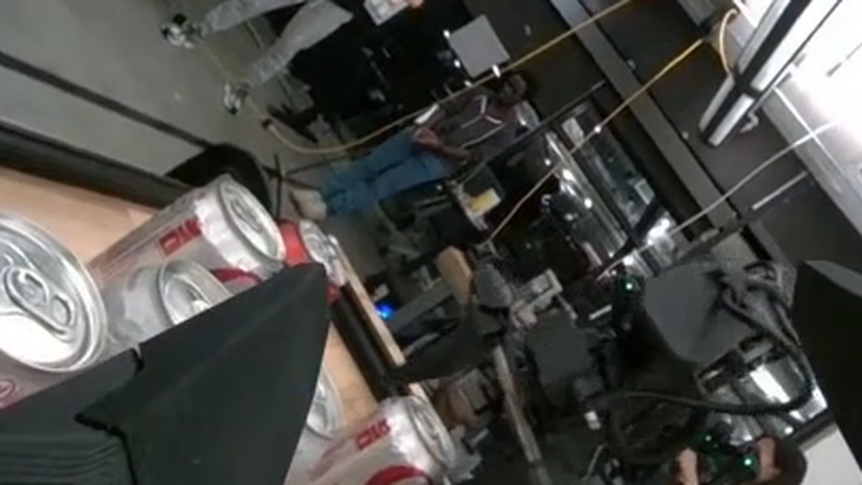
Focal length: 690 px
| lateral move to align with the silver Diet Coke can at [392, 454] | Left 8 cm. |
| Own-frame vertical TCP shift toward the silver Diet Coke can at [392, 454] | Down. |
